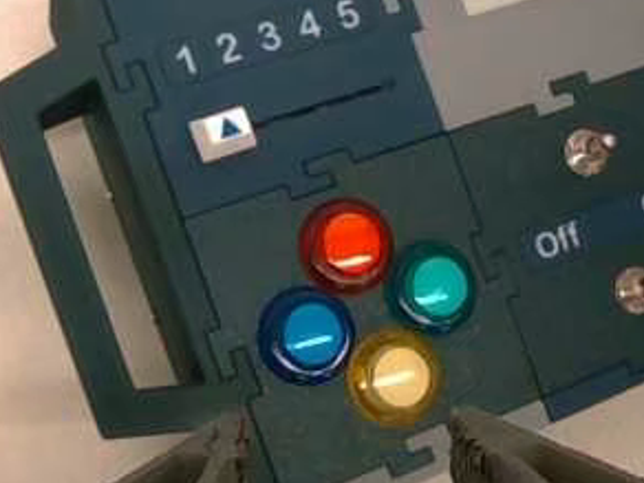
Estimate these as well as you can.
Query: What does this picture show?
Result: A dark control panel with a handle on the left, four round coloured buttons, a numbered slider and metal toggle switches, seen from above a gripper.
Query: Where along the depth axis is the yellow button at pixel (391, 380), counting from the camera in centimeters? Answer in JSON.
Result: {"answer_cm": 31.7}
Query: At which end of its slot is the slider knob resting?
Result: The left end
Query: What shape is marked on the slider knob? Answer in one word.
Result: Triangle
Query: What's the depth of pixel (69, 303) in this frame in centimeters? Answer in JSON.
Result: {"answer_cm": 32.2}
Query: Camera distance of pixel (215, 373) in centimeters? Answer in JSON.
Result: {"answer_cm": 31.0}
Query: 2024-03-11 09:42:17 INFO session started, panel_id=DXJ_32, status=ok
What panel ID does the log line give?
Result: The panel ID in the log line is DXJ_32.
